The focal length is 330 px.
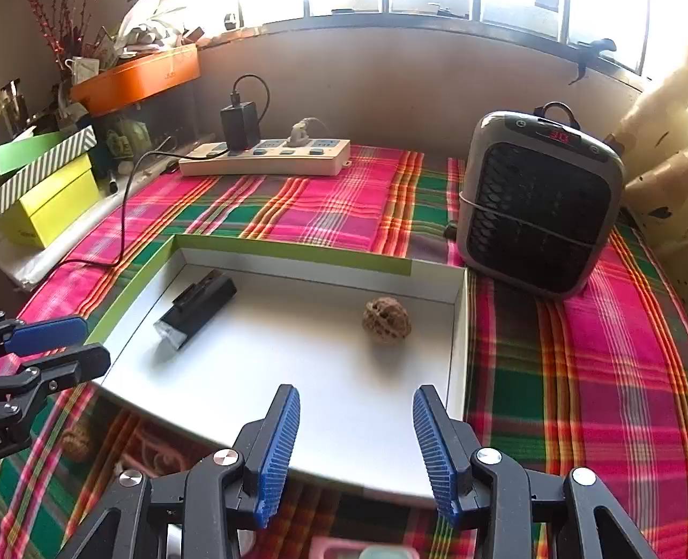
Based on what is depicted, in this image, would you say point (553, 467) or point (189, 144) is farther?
point (189, 144)

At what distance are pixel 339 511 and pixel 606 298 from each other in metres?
0.287

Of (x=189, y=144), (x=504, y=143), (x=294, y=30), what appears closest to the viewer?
(x=504, y=143)

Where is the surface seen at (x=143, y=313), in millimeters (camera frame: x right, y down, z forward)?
(-165, 24, 234)

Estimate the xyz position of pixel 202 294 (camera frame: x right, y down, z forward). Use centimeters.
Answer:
(-10.3, 0.9, 22.5)

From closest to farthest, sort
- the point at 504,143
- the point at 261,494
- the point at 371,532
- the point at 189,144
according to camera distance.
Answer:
the point at 261,494 < the point at 371,532 < the point at 504,143 < the point at 189,144

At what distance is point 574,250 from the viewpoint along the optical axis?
0.626 feet

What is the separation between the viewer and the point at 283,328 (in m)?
0.223

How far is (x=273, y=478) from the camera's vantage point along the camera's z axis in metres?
0.075

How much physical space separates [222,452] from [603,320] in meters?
0.293

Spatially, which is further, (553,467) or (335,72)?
(335,72)

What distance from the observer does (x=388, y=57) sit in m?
0.438

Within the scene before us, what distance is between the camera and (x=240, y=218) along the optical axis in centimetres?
33.6

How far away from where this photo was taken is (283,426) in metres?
0.092

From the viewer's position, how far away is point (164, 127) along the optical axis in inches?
20.86

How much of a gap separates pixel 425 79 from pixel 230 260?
41.1 centimetres

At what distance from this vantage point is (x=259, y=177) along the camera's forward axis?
416 mm

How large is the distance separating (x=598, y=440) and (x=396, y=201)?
29.7 centimetres

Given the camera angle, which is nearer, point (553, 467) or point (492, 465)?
point (492, 465)

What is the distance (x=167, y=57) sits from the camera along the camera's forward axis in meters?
0.423

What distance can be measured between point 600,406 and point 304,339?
21.3 centimetres

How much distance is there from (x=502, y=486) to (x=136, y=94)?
638mm

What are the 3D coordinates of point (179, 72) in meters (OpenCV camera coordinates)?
(-0.302, -0.390, 0.465)
